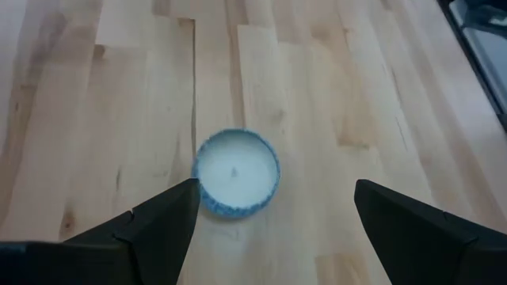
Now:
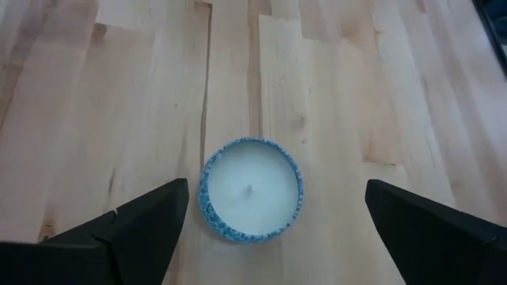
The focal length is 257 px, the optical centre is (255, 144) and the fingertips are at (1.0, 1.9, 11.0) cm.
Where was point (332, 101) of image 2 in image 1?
[307, 95]
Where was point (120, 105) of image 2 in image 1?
[121, 113]
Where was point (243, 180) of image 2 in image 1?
[229, 163]
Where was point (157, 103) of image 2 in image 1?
[152, 109]
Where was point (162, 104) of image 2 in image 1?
[156, 109]
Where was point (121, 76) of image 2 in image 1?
[120, 88]
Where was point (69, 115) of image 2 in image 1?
[78, 124]
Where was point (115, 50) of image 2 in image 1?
[114, 66]
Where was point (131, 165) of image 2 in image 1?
[133, 162]
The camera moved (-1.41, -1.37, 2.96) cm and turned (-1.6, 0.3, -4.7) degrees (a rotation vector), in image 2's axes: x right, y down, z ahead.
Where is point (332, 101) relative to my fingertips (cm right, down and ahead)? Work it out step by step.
Same point in image 1: (307, 95)
Lens distortion: small
Without the rotation = (307, 95) rotated by (1.6, -0.3, 4.7) degrees = (310, 92)
Shift in x = 310 − 332 = -22 px
Pixels from centre = 310 − 255 = 55 px
Depth = (focal length × move right − pixels from centre × move ahead) / shift = (257 × (-1.41) − 55 × 2.96) / (-22) = (-362.37 − 162.8) / (-22) = -525.17 / (-22) = 23.9 cm
Right of the camera = (x − centre x) × depth / focal length = (332 − 255) × 23.9 / 257 = 7.2 cm
Down from the camera = (y − centre y) × depth / focal length = (101 − 144) × 23.9 / 257 = -4.0 cm
Offset = (right, down, depth) − fingertips = (7.2, -4.0, 23.9) − (1.0, 1.9, 11.0) = (6.2, -5.9, 12.9) cm
Between the fingers? no
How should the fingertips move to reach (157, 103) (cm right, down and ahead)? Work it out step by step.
Same point in image 1: (152, 109)
Lens distortion: small
Without the rotation = (152, 109) rotated by (1.6, -0.3, 4.7) degrees = (153, 93)
Shift in y = 93 − 103 = -10 px
Pixels from centre = 93 − 144 = -51 px
Depth = (focal length × move down − pixels from centre × move ahead) / shift = (257 × (-1.37) − (-51) × 2.96) / (-10) = (-352.09 − (-150.96)) / (-10) = -201.13 / (-10) = 20.1 cm
Right of the camera = (x − centre x) × depth / focal length = (157 − 255) × 20.1 / 257 = -7.7 cm
Down from the camera = (y − centre y) × depth / focal length = (103 − 144) × 20.1 / 257 = -3.2 cm
Offset = (right, down, depth) − fingertips = (-7.7, -3.2, 20.1) − (1.0, 1.9, 11.0) = (-8.7, -5.1, 9.1) cm
Between the fingers? no
